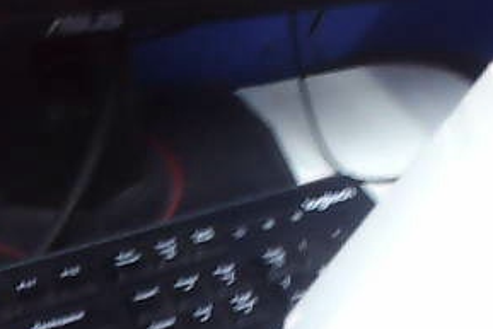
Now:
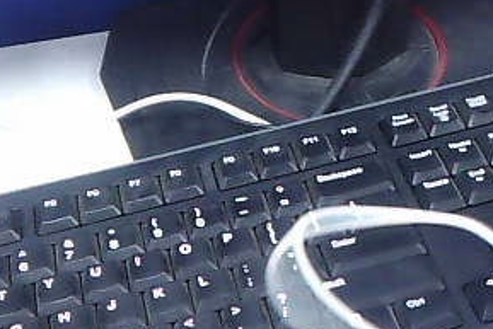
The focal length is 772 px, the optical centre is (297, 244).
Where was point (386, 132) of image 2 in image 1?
[110, 271]
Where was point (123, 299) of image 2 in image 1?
out of view
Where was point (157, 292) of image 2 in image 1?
out of view
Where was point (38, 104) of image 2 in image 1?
out of view
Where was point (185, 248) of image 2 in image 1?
out of view
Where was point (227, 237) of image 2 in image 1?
out of view
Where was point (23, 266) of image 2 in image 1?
out of view
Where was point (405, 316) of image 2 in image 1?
out of view
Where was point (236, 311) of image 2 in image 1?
out of view
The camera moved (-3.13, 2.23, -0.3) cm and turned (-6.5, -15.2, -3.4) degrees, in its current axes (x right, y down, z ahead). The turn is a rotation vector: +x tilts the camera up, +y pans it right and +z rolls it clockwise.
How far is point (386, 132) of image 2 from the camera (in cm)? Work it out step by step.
In image 1: (110, 271)
Lens distortion: small
Corrected for the turn = (110, 271) rotated by (6.5, 15.2, 3.4) degrees = (320, 178)
Parallax in x = 320 − 386 = -66 px
Pixels from centre = 320 − 297 = 23 px
Depth = (focal length × move right − pixels from centre × move ahead) / parallax = (772 × (-3.13) − 23 × (-0.3)) / (-66) = (-2416.36 − (-6.9)) / (-66) = -2409.46 / (-66) = 36.5 cm
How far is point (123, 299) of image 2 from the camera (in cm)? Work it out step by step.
In image 1: out of view, so can't triangulate
Depth by eye ≈ 31.2 cm
